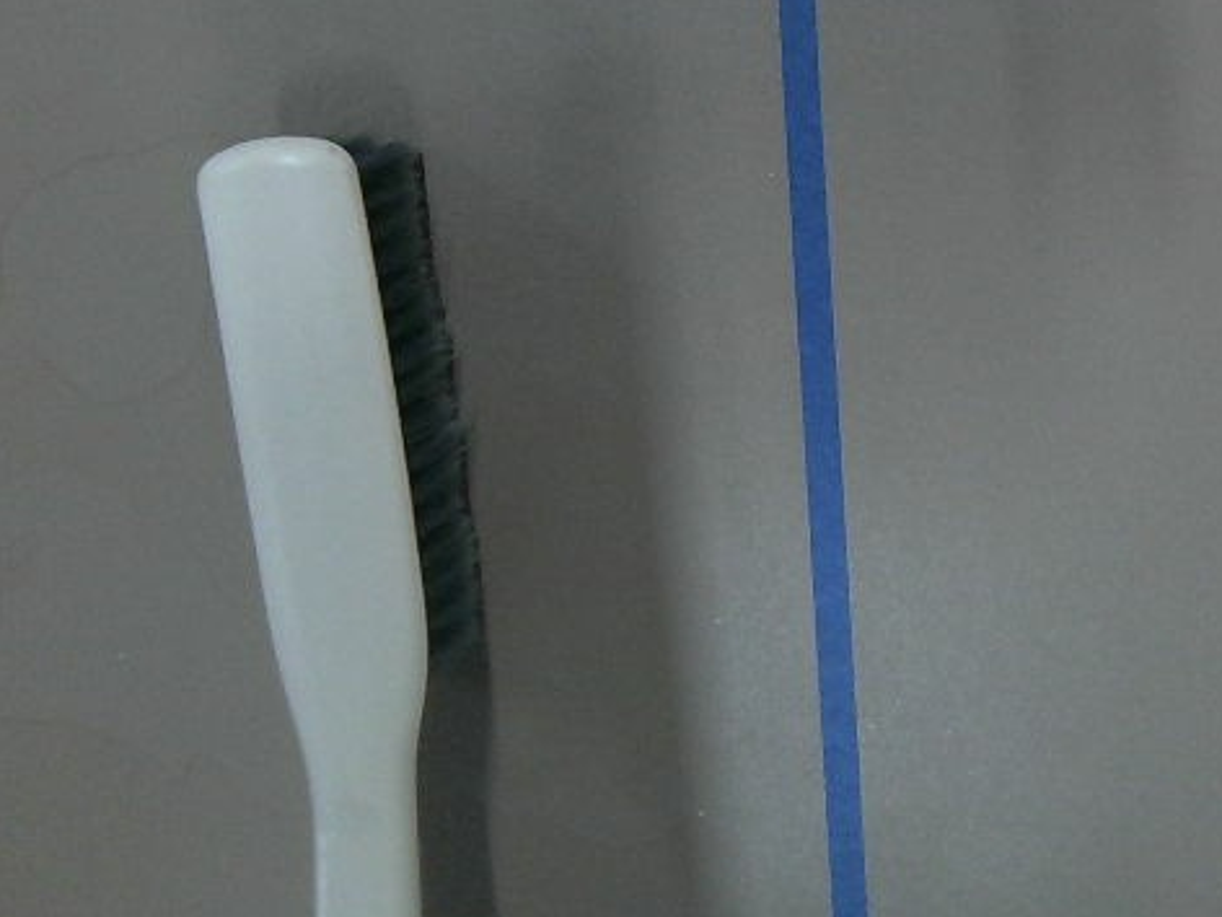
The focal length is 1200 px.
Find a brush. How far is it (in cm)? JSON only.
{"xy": [319, 226], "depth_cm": 28.4}
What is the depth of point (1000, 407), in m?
0.325
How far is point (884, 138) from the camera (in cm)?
32.0
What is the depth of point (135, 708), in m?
0.345
